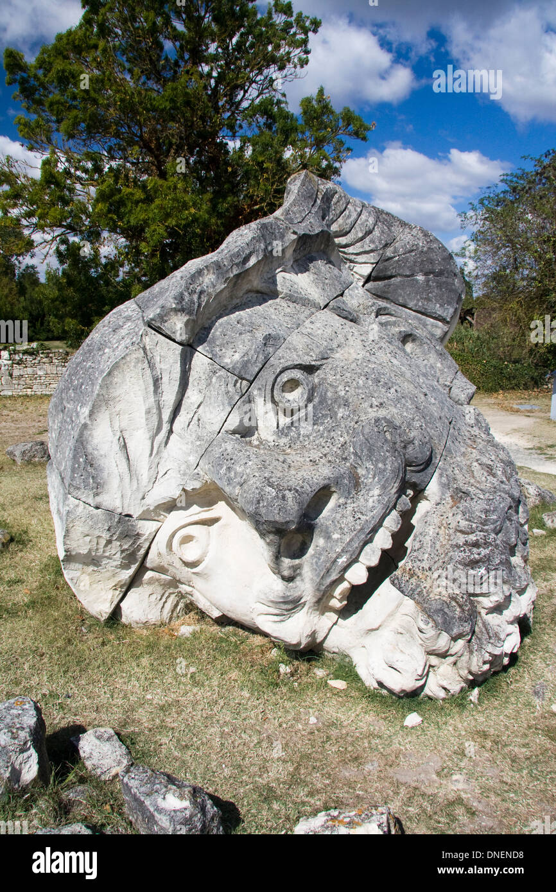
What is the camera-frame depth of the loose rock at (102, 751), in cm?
279.3
